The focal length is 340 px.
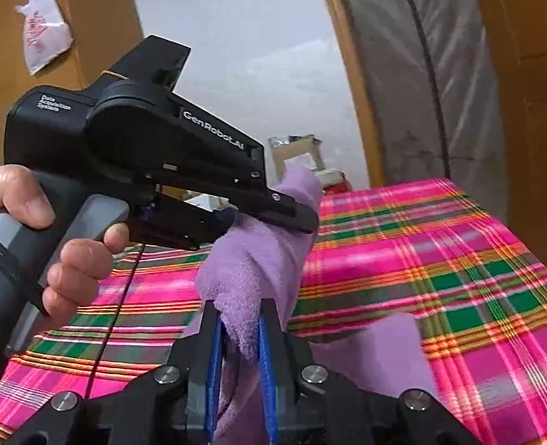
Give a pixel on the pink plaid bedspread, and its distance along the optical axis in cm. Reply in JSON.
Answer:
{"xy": [488, 275], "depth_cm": 35.1}

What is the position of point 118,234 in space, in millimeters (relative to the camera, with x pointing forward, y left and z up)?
(140, 70, -5)

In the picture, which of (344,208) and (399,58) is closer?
(344,208)

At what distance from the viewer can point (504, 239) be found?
0.41 metres

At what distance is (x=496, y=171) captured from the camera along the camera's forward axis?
1.57 metres

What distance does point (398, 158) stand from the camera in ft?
5.44

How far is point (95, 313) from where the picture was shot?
1.596 feet

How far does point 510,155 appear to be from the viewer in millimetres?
1446

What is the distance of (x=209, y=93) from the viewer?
61.11 inches

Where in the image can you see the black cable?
(114, 318)

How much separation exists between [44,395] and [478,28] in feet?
6.91

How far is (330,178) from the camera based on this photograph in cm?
135.4

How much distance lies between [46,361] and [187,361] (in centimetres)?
44.3

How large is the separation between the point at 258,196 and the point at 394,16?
5.610ft

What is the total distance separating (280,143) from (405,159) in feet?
2.22

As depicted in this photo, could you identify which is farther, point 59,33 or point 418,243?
point 59,33

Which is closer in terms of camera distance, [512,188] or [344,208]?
[344,208]

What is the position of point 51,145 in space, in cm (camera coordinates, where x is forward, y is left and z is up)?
(11.6, 9.2, 3.3)

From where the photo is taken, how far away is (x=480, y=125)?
151.6cm
